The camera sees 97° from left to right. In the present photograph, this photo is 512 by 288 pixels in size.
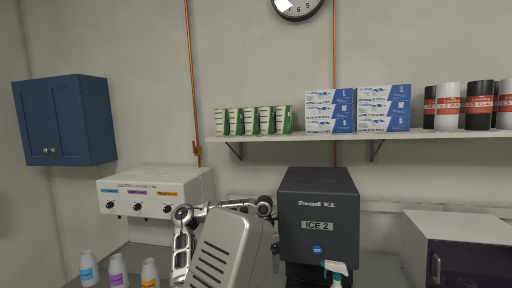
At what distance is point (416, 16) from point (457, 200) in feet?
3.115

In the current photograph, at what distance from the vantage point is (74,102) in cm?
144.6

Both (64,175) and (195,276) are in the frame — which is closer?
(195,276)

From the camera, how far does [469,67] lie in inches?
42.35

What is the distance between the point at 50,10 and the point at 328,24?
78.16 inches

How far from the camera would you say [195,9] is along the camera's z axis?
1381 mm

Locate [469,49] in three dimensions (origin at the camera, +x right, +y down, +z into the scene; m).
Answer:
(1.006, -0.445, 1.066)

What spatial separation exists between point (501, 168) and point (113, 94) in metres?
2.328

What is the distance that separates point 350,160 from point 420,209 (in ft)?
1.395

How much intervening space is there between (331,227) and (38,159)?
6.511 feet

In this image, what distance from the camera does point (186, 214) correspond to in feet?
2.579

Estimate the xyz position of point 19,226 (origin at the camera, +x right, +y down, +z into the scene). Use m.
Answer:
(-1.792, 0.625, 1.714)

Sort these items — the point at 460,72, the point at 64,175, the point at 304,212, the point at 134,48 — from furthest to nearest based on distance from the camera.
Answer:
1. the point at 64,175
2. the point at 134,48
3. the point at 460,72
4. the point at 304,212

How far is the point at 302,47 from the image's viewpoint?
1254mm

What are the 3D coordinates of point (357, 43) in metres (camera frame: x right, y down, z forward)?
(0.531, -0.525, 1.182)

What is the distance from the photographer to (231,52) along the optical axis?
4.466ft

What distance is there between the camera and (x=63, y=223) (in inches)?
76.73

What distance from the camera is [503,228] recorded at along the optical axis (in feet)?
3.141

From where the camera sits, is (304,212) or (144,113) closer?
(304,212)

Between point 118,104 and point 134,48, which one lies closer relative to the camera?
point 134,48

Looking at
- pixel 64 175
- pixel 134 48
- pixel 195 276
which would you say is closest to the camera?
pixel 195 276

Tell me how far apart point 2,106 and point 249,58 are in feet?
5.996

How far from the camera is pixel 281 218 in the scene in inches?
33.49
